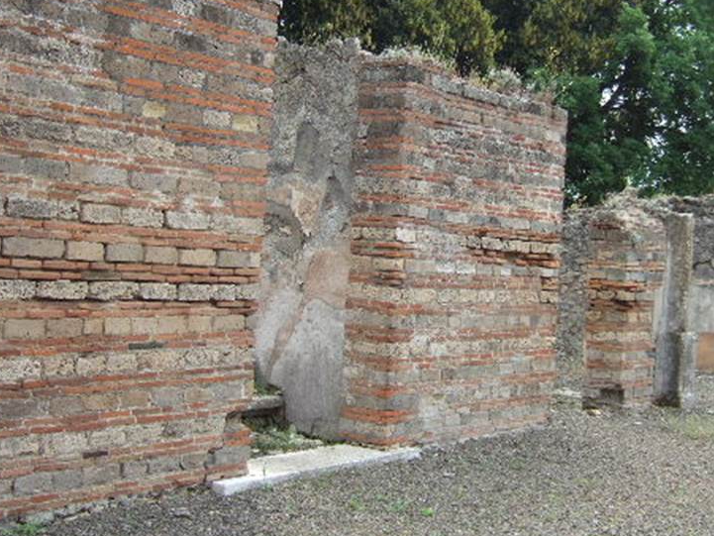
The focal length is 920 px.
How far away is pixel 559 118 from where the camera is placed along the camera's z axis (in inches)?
339

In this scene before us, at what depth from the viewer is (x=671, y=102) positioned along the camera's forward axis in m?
19.7

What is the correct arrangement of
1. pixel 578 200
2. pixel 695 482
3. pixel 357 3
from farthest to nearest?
pixel 578 200 > pixel 357 3 > pixel 695 482

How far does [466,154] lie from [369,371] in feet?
6.47

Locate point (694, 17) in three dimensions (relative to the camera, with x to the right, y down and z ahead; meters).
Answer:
(7.58, -5.63, 20.16)

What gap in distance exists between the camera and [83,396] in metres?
5.20

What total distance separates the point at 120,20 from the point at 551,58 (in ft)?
44.5

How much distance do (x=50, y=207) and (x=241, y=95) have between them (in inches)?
56.6

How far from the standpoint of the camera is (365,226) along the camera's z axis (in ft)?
23.6

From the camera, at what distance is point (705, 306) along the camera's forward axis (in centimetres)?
1419

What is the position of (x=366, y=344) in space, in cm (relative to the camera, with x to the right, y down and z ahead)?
(8, 59, 715)

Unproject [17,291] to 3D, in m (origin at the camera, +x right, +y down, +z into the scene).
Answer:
(-1.75, 0.12, 4.90)

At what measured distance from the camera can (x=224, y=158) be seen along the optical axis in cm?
576

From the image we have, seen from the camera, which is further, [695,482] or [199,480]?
[695,482]

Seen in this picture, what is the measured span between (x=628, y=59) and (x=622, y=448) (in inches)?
541

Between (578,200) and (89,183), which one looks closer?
(89,183)

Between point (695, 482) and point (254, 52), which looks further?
point (695, 482)

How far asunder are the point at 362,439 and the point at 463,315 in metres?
1.35

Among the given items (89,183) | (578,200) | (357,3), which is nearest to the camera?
(89,183)

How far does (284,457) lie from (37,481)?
78.0 inches

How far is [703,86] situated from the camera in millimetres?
19464

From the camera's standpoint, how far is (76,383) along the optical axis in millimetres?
5165

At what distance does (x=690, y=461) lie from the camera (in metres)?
7.73
